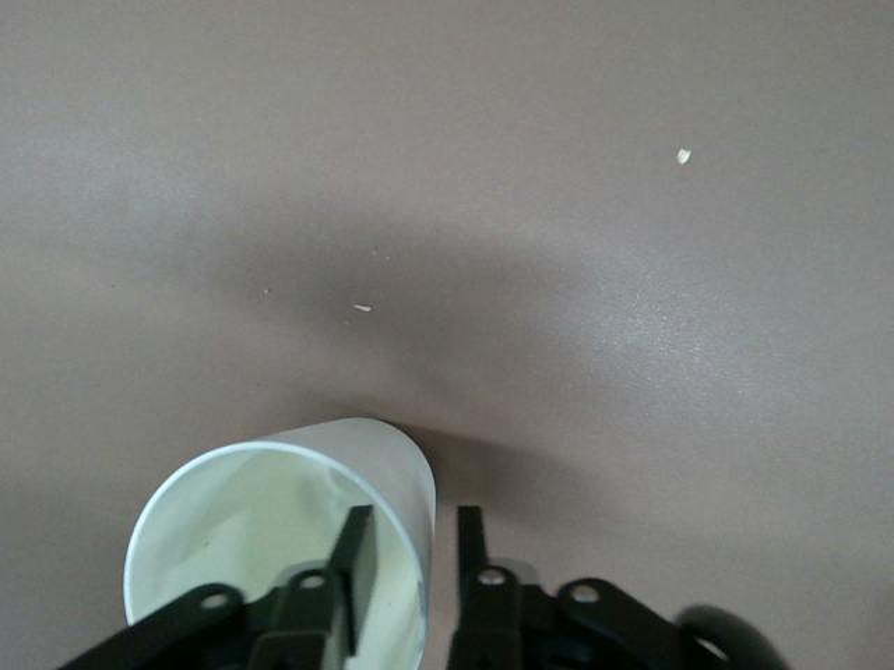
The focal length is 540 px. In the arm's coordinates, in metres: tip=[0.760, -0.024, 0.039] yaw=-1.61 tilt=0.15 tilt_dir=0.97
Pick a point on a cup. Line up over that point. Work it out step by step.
Cup: pixel (280, 517)
Spot straight below the gripper: (425, 510)
Offset right in the picture: about -0.053 m
Offset up in the picture: about -0.005 m
Picture right, in the arm's axes = (cos(yaw), sin(yaw)) = (cos(-1.61), sin(-1.61)) = (-0.039, -0.999)
Picture up, in the arm's axes = (-sin(yaw), cos(yaw)) = (0.999, -0.039)
Move = offset right * picture right + offset up * picture up = -0.053 * (-0.039, -0.999) + (-0.005) * (0.999, -0.039) = (-0.003, 0.053) m
Goal = tip + move = (0.760, -0.024) + (-0.003, 0.053) = (0.757, 0.029) m
Length of the move = sqrt((-0.003)^2 + 0.053^2) = 0.053 m
Already lined up (within 0.02 m)? 0.053 >= 0.02, so no
